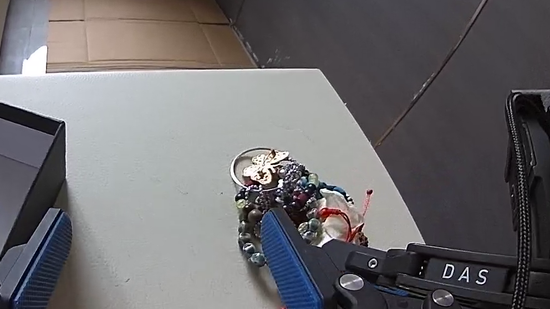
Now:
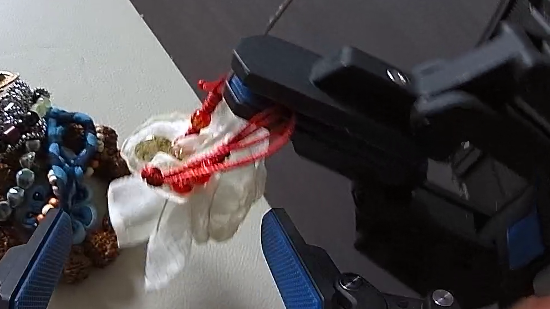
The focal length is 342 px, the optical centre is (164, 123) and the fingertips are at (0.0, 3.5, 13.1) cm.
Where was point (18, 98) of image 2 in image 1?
[296, 172]
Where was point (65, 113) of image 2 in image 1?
[328, 185]
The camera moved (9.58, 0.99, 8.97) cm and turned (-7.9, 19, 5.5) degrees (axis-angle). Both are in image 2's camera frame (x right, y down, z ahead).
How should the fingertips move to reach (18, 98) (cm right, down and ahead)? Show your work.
Same point in image 1: (296, 172)
Lens distortion: too large to triangulate
Estimated depth ~ 17.4 cm
Right of the camera ~ -8.0 cm
Down from the camera ~ -1.4 cm
Offset = (right, down, depth) - fingertips = (-8.0, -1.4, 17.4) - (0.0, 3.5, 13.1) = (-8.0, -4.9, 4.3) cm
Is that point where the fingertips would close? no
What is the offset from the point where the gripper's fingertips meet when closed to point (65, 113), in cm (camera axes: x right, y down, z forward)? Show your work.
Same point in image 1: (328, 185)
Lens distortion: too large to triangulate
Estimated depth ~ 17.8 cm
Right of the camera = (x - centre x) * depth / focal length = (65 - 164) * 17.8 / 342 = -5.2 cm
Down from the camera = (y - centre y) * depth / focal length = (113 - 123) * 17.8 / 342 = -0.5 cm
Offset = (right, down, depth) - fingertips = (-5.2, -0.5, 17.8) - (0.0, 3.5, 13.1) = (-5.2, -4.0, 4.7) cm
Is that point where the fingertips would close? no
